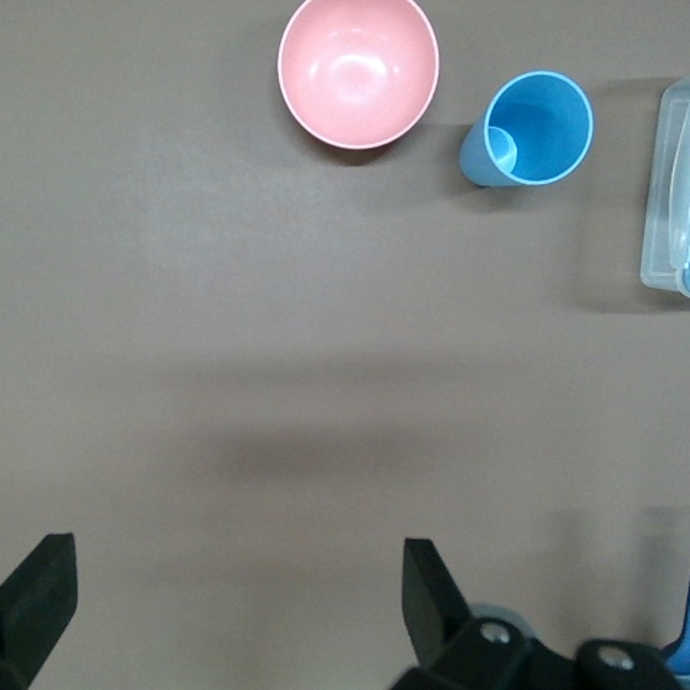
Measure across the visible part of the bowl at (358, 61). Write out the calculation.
Physical span ≈ 13.5 cm
Edge pixels: (279, 74), (437, 74)
Apparent span = 437 - 279 = 158 px
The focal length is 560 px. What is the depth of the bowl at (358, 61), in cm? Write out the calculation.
Distance = focal length * physical span / apparent span = 560 * 13.5 / 158 = 47.8 cm
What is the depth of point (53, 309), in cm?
54.8
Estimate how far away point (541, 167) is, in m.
0.48
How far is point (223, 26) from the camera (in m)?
0.51
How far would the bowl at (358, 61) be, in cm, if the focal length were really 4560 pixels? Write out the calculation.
Distance = focal length * physical span / apparent span = 4560 * 13.5 / 158 = 389.6 cm
